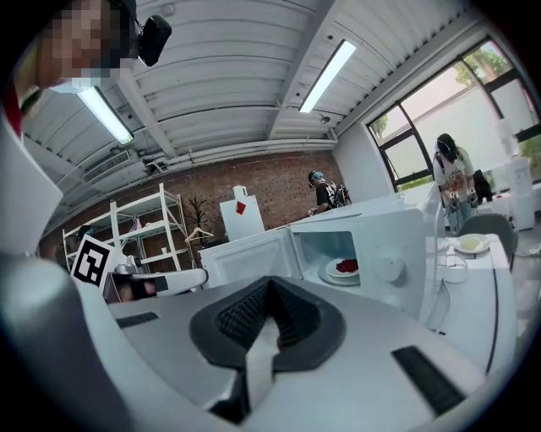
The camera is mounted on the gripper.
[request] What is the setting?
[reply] An indoor workspace with a brick wall
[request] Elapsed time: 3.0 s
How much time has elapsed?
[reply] 3.0 seconds have elapsed.
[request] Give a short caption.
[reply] A gripper camera's wide view of a bright room with people and white equipment.
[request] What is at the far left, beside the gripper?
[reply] It is a white tag with a black square marker pattern on it.
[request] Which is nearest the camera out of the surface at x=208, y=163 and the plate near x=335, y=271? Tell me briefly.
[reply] The plate near x=335, y=271, by the look of it.
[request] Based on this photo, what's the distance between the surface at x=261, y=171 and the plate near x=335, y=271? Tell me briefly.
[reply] They're about 2.23 m apart.
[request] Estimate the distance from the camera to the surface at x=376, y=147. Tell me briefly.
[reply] It's roughly 1.87 m from the lens.
